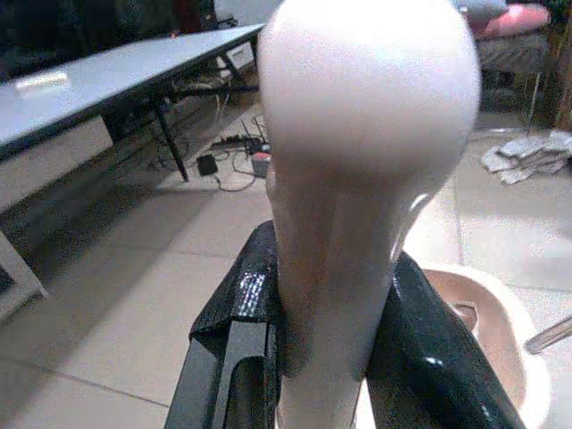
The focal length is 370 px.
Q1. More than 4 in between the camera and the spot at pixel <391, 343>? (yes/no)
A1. No.

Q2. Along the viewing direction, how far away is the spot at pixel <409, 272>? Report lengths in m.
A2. It's 0.068 m away.

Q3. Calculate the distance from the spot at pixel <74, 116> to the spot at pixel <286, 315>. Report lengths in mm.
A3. About 702 mm apart.

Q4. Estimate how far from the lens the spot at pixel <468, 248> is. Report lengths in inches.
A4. 40.5 in from the camera.

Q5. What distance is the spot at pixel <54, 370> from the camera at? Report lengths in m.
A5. I'd say 0.923 m.

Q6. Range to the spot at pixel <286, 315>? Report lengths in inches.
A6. The spot at pixel <286, 315> sits about 2.6 in away.

